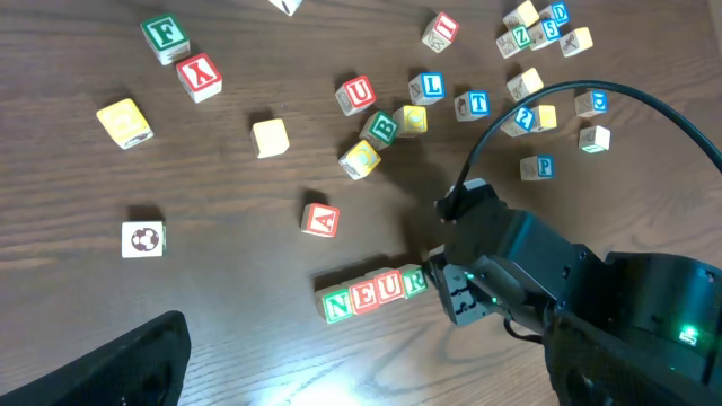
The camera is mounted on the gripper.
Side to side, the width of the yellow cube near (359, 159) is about 0.038 m.
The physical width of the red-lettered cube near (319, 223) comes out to 0.035 m.
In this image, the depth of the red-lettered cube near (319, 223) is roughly 0.374 m.
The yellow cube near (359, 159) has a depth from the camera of 0.394 m.
